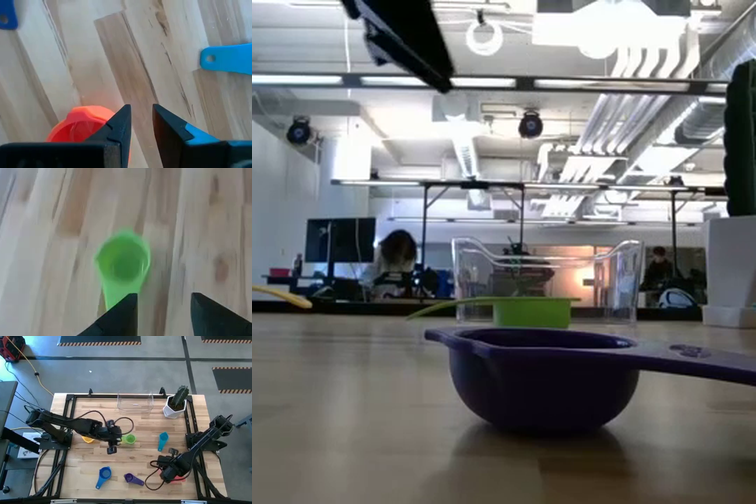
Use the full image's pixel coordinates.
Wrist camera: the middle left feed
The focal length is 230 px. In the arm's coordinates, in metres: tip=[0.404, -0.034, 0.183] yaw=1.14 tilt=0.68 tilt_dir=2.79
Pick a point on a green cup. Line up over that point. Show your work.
Green cup: at (123, 262)
Spot straight below the gripper: (164, 328)
Error right in the image: about -0.053 m
Error up in the image: about 0.086 m
Image right, in the arm's axes = (cos(yaw), sin(yaw)) = (cos(1.14), sin(1.14)) = (0.418, 0.909)
Image up, in the arm's axes = (-sin(yaw), cos(yaw)) = (-0.909, 0.418)
Move = error right * image right + error up * image up = -0.053 * (0.418, 0.909) + 0.086 * (-0.909, 0.418) = (-0.100, -0.012) m
New position = tip + move = (0.404, -0.034) + (-0.100, -0.012) = (0.304, -0.046) m
Distance to move = sqrt((-0.100)^2 + (-0.012)^2) = 0.101 m
Already lined up (within 0.02 m)? 0.101 >= 0.02, so no
